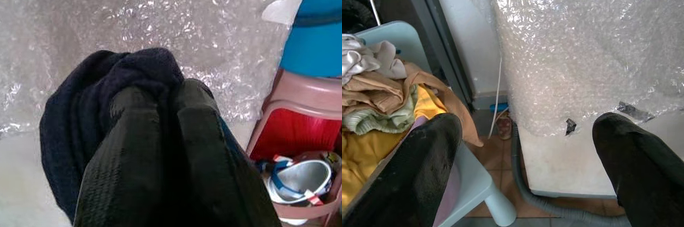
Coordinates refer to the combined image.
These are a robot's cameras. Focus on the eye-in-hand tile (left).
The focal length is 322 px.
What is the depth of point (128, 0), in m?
0.26
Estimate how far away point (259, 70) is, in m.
0.29
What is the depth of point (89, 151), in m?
0.10
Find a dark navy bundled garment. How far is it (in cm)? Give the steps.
Position in the image: (79, 125)
Edges: (46, 178), (147, 49)
Size in pixels = √((147 − 46)² + (178 − 49)²) = 164 px
Real size ≈ 5.7 cm
Depth = focal length × real size ÷ size in pixels = 322 × 5.7 ÷ 164 = 11.2 cm
